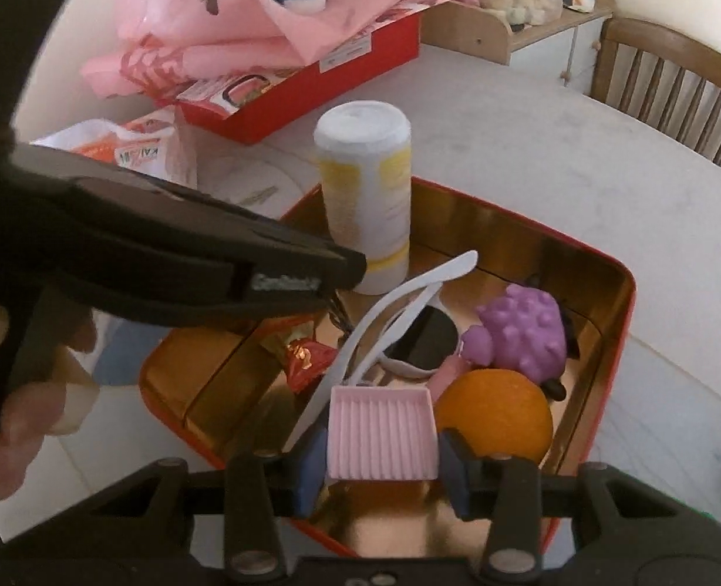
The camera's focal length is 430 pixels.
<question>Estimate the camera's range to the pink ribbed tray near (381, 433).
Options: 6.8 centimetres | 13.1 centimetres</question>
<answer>13.1 centimetres</answer>
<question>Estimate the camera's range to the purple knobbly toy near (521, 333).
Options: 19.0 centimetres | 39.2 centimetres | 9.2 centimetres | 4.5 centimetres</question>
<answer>19.0 centimetres</answer>
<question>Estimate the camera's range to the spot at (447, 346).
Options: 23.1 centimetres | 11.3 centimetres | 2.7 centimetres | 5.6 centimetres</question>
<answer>23.1 centimetres</answer>
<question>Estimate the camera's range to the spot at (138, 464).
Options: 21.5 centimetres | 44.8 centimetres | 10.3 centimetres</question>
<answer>21.5 centimetres</answer>
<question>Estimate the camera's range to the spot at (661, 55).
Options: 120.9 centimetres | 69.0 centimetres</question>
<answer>69.0 centimetres</answer>
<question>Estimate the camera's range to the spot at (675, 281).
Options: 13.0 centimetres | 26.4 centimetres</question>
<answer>26.4 centimetres</answer>
